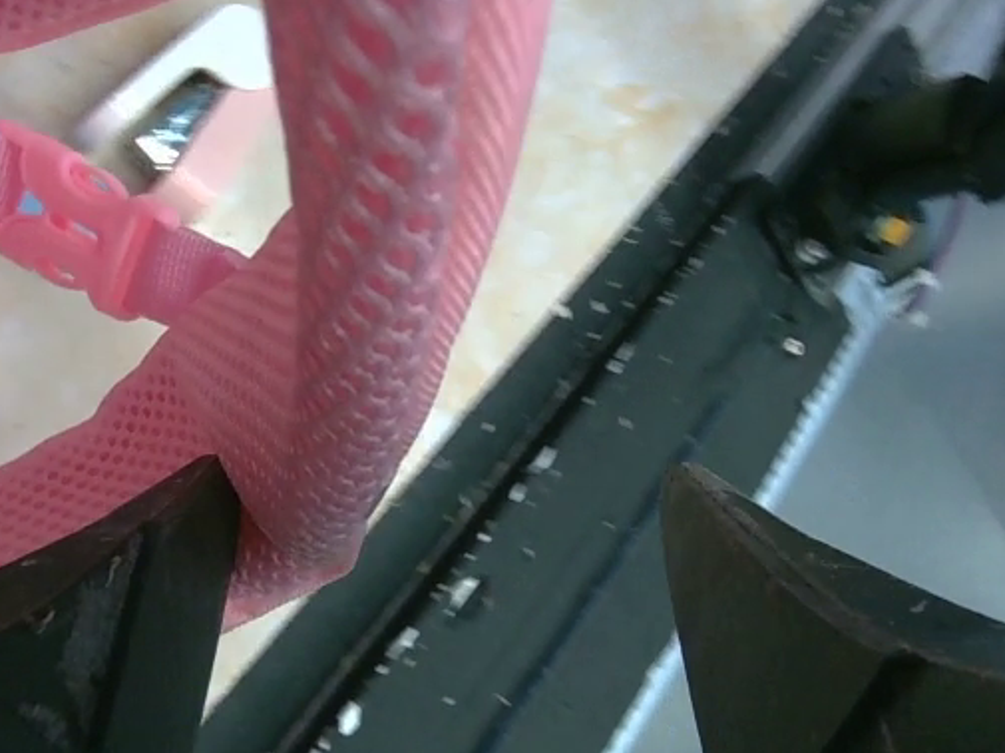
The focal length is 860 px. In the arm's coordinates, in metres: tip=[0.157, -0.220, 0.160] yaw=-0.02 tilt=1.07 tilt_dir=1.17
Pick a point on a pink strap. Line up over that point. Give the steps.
Pink strap: pixel (106, 244)
Going straight down, the gripper lands at: (180, 466)
Error right in the image ≈ -0.040 m
Error up in the image ≈ 0.052 m
Image right, in the arm's axes = (cos(yaw), sin(yaw)) = (cos(-0.02), sin(-0.02)) = (1.000, -0.020)
Image up, in the arm's axes = (-sin(yaw), cos(yaw)) = (0.020, 1.000)
Move = error right × image right + error up × image up = -0.040 × (1.000, -0.020) + 0.052 × (0.020, 1.000) = (-0.039, 0.053) m
New position = tip + move = (0.157, -0.220) + (-0.039, 0.053) = (0.118, -0.167) m
Length of the move = √((-0.039)² + 0.053²) = 0.066 m
Lined up before moving (within 0.02 m)? 0.066 ≥ 0.02, so no
